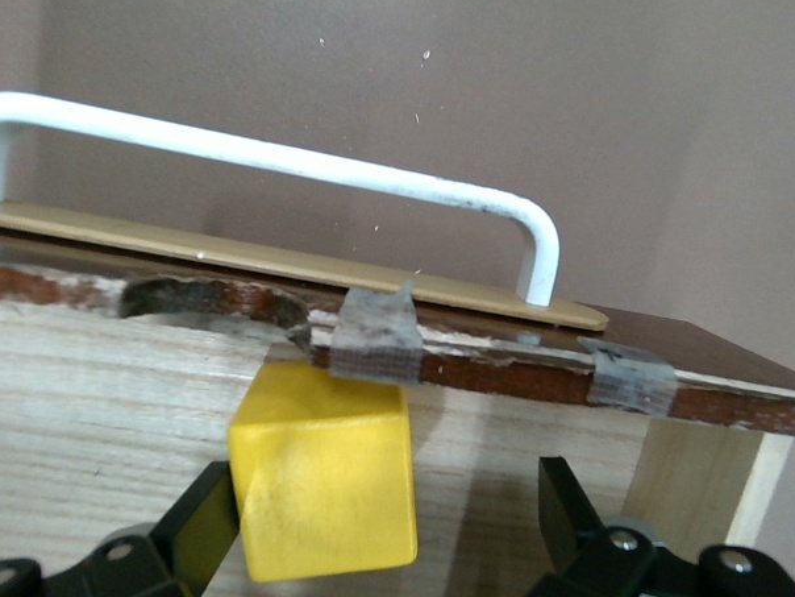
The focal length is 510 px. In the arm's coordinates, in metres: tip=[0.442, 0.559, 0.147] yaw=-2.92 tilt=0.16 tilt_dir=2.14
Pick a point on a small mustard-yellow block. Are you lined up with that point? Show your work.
Small mustard-yellow block: pixel (329, 473)
Going straight down, the gripper lands at: (389, 468)
Offset right in the image ≈ -0.016 m
Offset up in the image ≈ 0.017 m
Image right, in the arm's axes = (cos(yaw), sin(yaw)) = (cos(-2.92), sin(-2.92)) = (-0.976, -0.220)
Image up, in the arm's axes = (-sin(yaw), cos(yaw)) = (0.220, -0.976)
Move = offset right × image right + offset up × image up = -0.016 × (-0.976, -0.220) + 0.017 × (0.220, -0.976) = (0.019, -0.013) m
New position = tip + move = (0.442, 0.559) + (0.019, -0.013) = (0.461, 0.546) m
Distance to move = √(0.019² + (-0.013)²) = 0.023 m
Lined up (within 0.02 m)? 0.023 ≥ 0.02, so no
